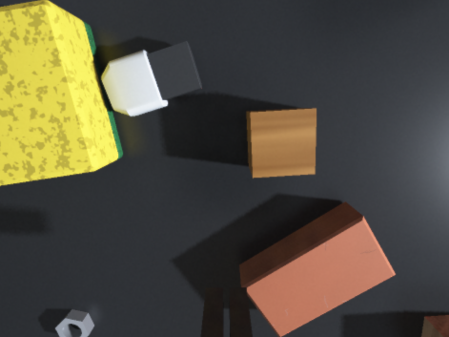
What 3D move, in the hand's own frame, puts the fingertips on the block at [281, 141]? Report lengths in cm.

The block at [281, 141] is 2.3 cm right, 5.3 cm up and 3.2 cm forward.

What 3D move, in the hand's own frame, puts the fingertips on point [326, 124]? Report lengths in cm.

Point [326, 124] is 4.9 cm right, 5.8 cm up and 5.9 cm forward.

What 3D move, in the hand's own frame, puts the fingertips on the plug at [151, 78]? Report lengths in cm.

The plug at [151, 78] is 3.0 cm left, 7.7 cm up and 4.3 cm forward.

What 3D move, in the hand's own frame, puts the fingertips on the nut at [71, 331]? Report lengths in cm.

The nut at [71, 331] is 8.9 cm left, 5.7 cm down and 5.7 cm forward.

What 3D move, in the hand's own frame, puts the fingertips on the sponge at [14, 98]? Report lengths in cm.

The sponge at [14, 98] is 7.6 cm left, 6.9 cm up and 2.5 cm forward.

What 3D move, in the hand's own frame, puts the fingertips on point [22, 180]? Report lengths in cm.

Point [22, 180] is 8.0 cm left, 3.9 cm up and 2.7 cm forward.

